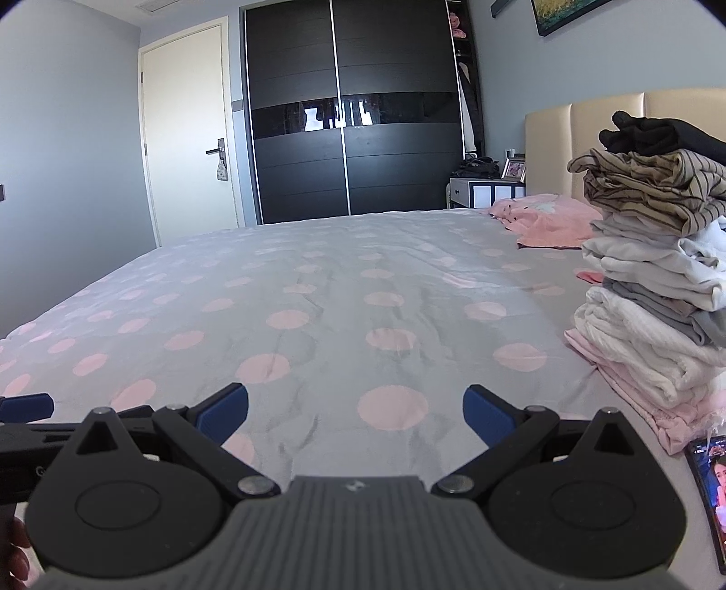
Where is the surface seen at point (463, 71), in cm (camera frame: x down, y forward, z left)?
(-181.7, 208.5, -82.5)

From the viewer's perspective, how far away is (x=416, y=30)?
6.242ft

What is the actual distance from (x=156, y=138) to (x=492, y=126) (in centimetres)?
262.0

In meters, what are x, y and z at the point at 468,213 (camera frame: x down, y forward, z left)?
(-0.412, 1.426, -0.492)

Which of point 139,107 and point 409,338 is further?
point 139,107

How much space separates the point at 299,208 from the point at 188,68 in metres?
1.555

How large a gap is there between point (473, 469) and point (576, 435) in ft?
0.131

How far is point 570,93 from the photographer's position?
1.097 meters

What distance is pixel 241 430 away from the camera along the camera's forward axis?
317mm

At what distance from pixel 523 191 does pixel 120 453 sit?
1.965m

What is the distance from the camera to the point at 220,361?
0.443m

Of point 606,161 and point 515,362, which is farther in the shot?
point 515,362

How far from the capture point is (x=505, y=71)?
5.458ft

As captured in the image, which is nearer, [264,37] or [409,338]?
[409,338]

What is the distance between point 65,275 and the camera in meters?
1.484

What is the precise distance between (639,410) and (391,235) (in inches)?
37.06

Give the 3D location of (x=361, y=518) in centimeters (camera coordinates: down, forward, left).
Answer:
(3.4, 4.7, -0.1)

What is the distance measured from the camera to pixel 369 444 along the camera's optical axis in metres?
0.294

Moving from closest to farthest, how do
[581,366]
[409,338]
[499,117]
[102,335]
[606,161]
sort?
1. [606,161]
2. [581,366]
3. [409,338]
4. [102,335]
5. [499,117]

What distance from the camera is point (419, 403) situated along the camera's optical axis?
1.127 feet

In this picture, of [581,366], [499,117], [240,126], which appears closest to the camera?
[581,366]

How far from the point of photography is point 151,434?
72mm

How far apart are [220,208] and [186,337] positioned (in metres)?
2.230
